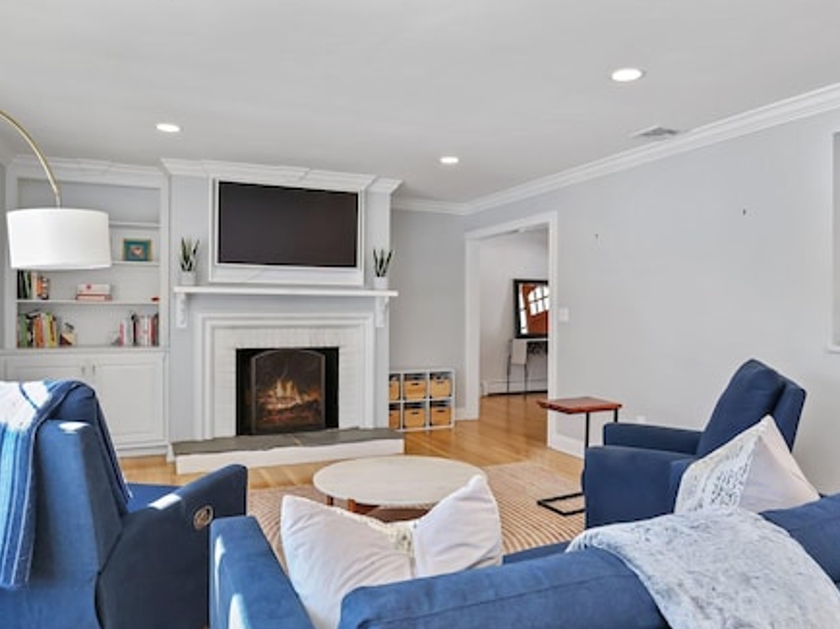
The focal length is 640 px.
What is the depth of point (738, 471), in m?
1.618
